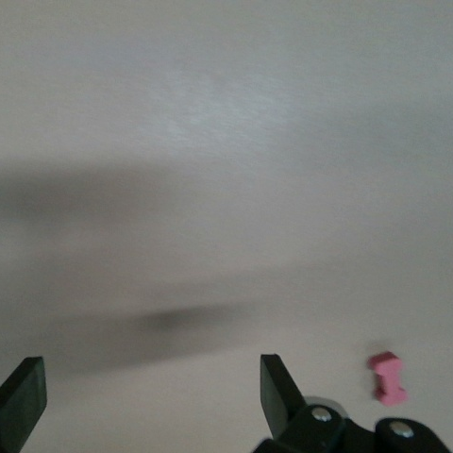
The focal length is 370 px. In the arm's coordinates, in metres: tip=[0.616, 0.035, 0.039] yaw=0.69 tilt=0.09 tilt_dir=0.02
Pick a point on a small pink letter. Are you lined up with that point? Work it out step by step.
Small pink letter: at (387, 377)
Going straight down, the gripper lands at: (151, 318)
Gap right in the image: about 0.146 m
Gap up in the image: about -0.046 m
Image right, in the arm's axes = (cos(yaw), sin(yaw)) = (cos(0.69), sin(0.69)) = (0.771, 0.637)
Image up, in the arm's axes = (-sin(yaw), cos(yaw)) = (-0.637, 0.771)
Move = gap right * image right + gap up * image up = 0.146 * (0.771, 0.637) + (-0.046) * (-0.637, 0.771) = (0.142, 0.058) m
New position = tip + move = (0.616, 0.035) + (0.142, 0.058) = (0.758, 0.093) m
Length of the move = sqrt(0.142^2 + 0.058^2) = 0.153 m
Lined up (within 0.02 m)? 0.153 >= 0.02, so no
